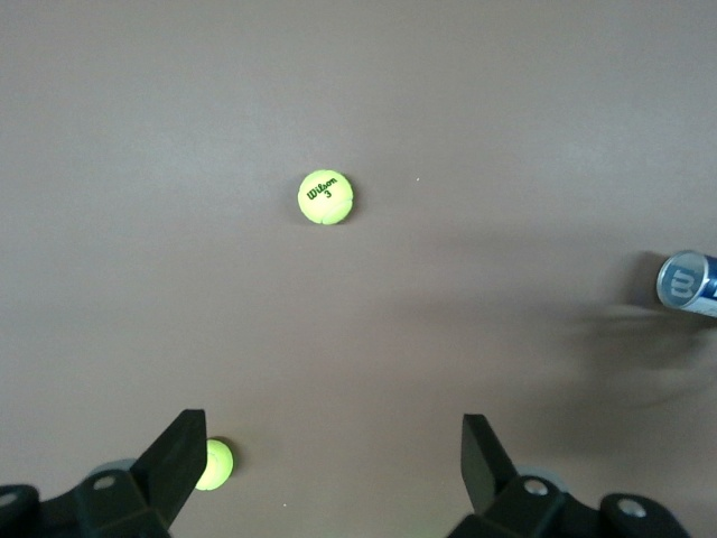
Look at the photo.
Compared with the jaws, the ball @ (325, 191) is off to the left.
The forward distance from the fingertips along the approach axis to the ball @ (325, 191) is 14.8 inches.
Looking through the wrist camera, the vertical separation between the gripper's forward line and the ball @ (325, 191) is 5.1 inches up.
